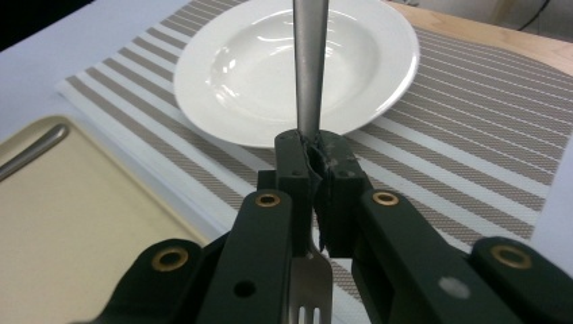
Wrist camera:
Q1. What depth does the camera see pixel (470, 204) at?
A: 103 millimetres B: 197 millimetres
A1. B

Q2. Range to pixel (277, 226)?
A: 66 millimetres B: 141 millimetres C: 15 millimetres D: 31 millimetres
A2. A

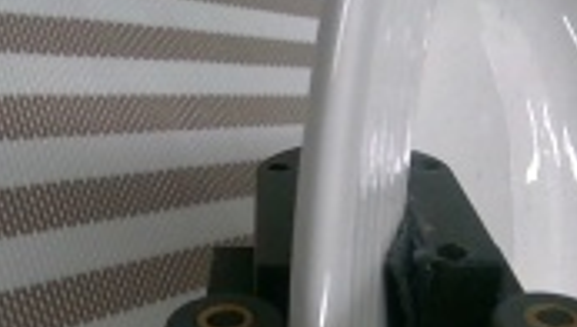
Q3. What depth does the camera see pixel (411, 65) at?
A: 88 millimetres B: 146 millimetres C: 54 millimetres D: 240 millimetres
A3. A

Q4. Range to pixel (201, 141)?
A: 217 millimetres B: 314 millimetres
A4. A

